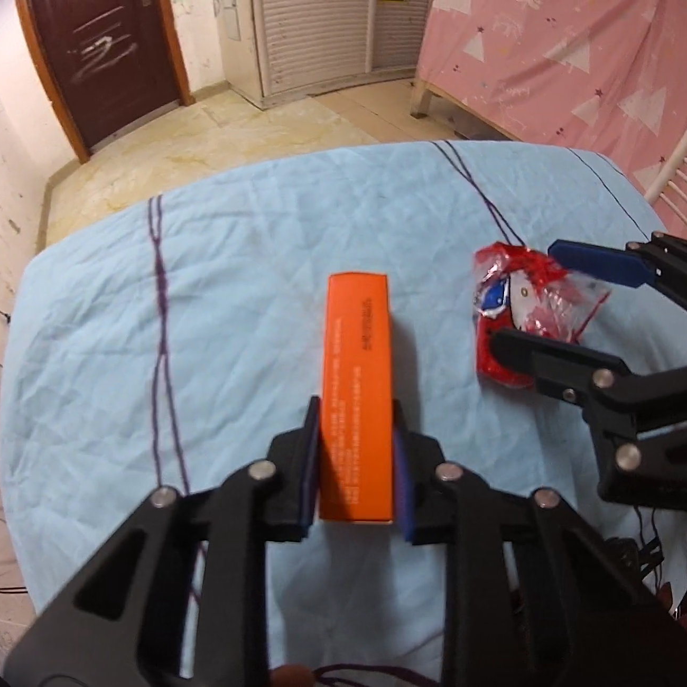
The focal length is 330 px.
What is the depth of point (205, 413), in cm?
12.4
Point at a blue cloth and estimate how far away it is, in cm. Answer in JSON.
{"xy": [253, 242], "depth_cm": 16.1}
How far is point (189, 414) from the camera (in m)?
0.123
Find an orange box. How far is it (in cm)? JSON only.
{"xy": [355, 471], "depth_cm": 9.5}
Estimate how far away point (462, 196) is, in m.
0.185
